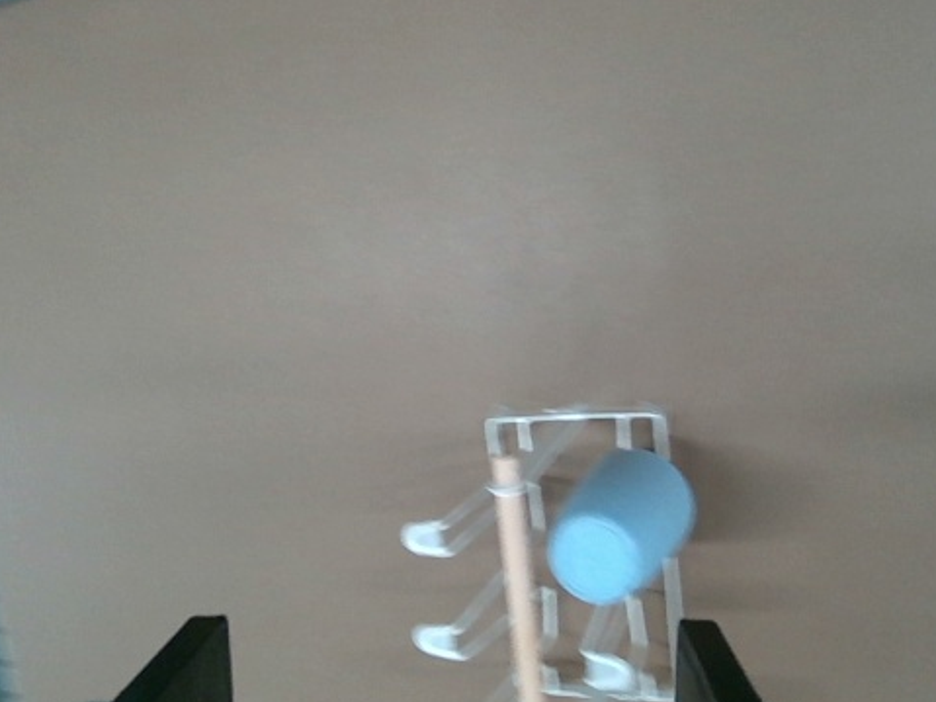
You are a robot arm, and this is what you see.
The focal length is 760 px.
Please work out how wide the cup is. Report lengths in cm. Return JSON. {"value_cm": 6.6}
What depth would a depth sensor at the camera report for the dowel? Report lengths in cm. Return JSON. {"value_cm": 43.1}
Measure how far the rack @ (577, 425) and the cup @ (622, 526) are from each other. Report lengths in cm. Return JSON. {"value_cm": 17.0}
What depth would a depth sensor at the camera report for the rack? Report lengths in cm. Return JSON. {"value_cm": 57.9}
